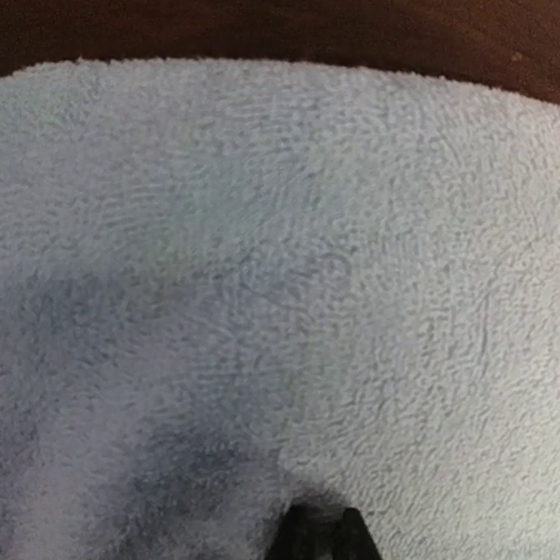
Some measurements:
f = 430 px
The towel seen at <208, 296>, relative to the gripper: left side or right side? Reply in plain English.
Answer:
For alignment with the towel seen at <208, 296>, the direction of travel is left.
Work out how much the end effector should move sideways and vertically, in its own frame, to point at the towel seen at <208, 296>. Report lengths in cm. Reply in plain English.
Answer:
The in-plane displacement from the gripper axis to the towel seen at <208, 296> amounts to 2.2 cm left and 5.5 cm up.
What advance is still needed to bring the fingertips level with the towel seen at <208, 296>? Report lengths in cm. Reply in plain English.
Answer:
The forward offset of the towel seen at <208, 296> from the gripper's fingertips along the tool axis is 1.0 cm.
